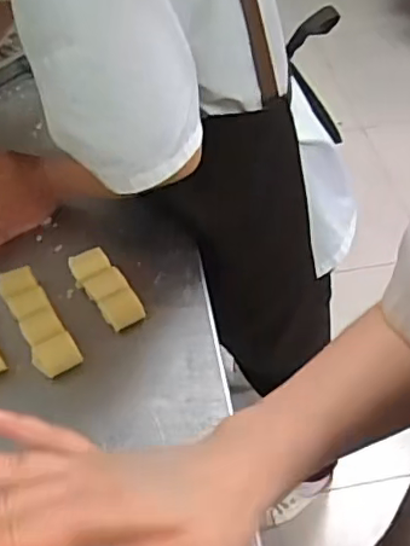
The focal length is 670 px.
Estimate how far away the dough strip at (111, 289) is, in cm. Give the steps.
Edges: (78, 253), (135, 323)
True size ≈ 10.3 cm
Size in the image = √((135 − 78)² + (323 − 253)²) = 90 px
Distance = focal length × true size ÷ size in the image = 670 × 10.3 ÷ 90 = 76.7 cm
